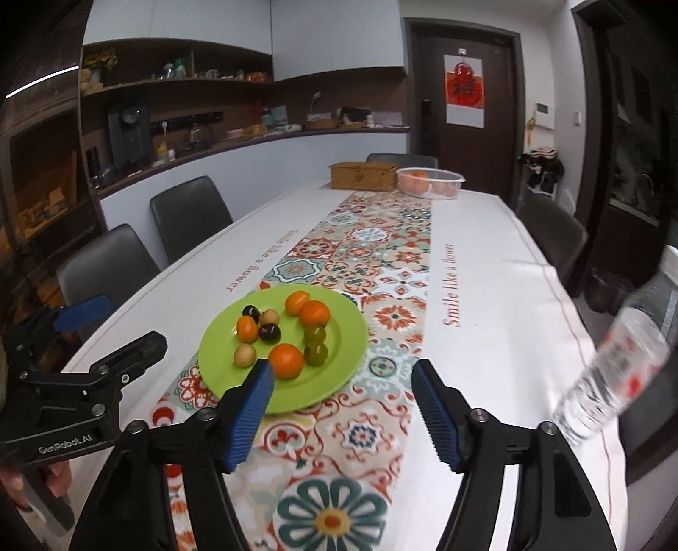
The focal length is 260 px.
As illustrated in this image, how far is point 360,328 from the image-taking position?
12.61 inches

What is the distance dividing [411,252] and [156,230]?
1.03 metres

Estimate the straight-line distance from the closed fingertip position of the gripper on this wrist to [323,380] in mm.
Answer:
148

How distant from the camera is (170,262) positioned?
2.945ft

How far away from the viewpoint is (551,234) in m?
0.49

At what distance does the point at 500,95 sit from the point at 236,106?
7.220 feet

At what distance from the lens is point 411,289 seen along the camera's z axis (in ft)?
1.36

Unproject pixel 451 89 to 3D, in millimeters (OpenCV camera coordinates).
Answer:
(907, -1698, 1556)

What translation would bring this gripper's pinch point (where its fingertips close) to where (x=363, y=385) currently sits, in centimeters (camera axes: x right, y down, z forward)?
(2.1, 6.6, 14.4)

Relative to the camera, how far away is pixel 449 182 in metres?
0.78

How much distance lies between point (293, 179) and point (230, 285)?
1712mm

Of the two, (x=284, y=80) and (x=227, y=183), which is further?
(x=284, y=80)

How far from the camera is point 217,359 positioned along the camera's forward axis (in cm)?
29.3

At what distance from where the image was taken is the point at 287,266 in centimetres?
49.6

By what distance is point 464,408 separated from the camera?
0.08 m

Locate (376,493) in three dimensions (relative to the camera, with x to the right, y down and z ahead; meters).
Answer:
(0.028, 0.173, 0.174)

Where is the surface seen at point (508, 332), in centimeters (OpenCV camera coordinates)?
(23.6, 5.8, 31.6)

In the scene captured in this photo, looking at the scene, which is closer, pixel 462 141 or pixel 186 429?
pixel 186 429

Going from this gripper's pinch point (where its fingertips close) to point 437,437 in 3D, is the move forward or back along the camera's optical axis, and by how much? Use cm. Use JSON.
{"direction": "back", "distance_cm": 4.6}

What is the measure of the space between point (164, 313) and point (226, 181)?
1.11 metres

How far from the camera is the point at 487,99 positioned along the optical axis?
149.6 centimetres

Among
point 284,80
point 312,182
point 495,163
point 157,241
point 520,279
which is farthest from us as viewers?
point 495,163

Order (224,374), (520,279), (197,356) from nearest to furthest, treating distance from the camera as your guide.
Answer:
(224,374) < (197,356) < (520,279)

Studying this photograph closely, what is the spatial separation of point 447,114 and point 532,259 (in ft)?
6.33

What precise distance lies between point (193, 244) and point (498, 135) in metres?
2.37

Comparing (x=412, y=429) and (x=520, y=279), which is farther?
(x=520, y=279)

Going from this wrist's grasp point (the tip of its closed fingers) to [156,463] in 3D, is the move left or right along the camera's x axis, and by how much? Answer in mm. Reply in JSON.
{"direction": "left", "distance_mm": 64}
